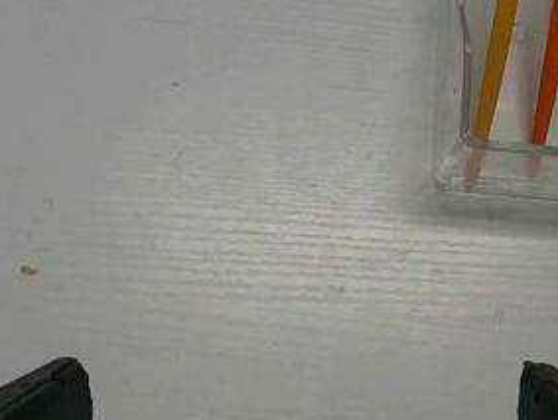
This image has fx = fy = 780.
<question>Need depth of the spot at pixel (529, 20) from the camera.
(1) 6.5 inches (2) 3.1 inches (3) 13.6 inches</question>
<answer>(3) 13.6 inches</answer>
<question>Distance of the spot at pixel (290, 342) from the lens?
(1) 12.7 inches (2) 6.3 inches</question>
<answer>(1) 12.7 inches</answer>
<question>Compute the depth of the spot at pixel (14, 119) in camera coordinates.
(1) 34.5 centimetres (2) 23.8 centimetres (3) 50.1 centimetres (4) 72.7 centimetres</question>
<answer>(1) 34.5 centimetres</answer>
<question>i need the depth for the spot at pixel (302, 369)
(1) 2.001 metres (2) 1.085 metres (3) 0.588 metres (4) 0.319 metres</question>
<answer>(4) 0.319 metres</answer>
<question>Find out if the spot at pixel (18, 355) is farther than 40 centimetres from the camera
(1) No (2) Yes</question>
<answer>(1) No</answer>
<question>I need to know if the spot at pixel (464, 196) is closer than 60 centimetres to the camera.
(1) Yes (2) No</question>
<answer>(1) Yes</answer>
